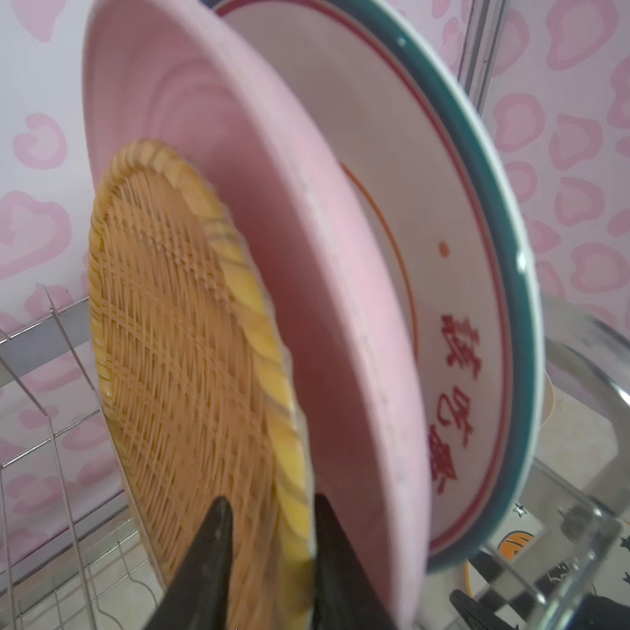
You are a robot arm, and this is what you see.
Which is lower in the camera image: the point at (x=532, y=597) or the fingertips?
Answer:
the point at (x=532, y=597)
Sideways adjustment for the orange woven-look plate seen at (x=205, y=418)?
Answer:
25 mm left
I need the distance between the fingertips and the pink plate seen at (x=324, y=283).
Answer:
66 mm
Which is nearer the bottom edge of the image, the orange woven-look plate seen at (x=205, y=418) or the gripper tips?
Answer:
the gripper tips
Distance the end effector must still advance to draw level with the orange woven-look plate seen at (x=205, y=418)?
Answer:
56 mm
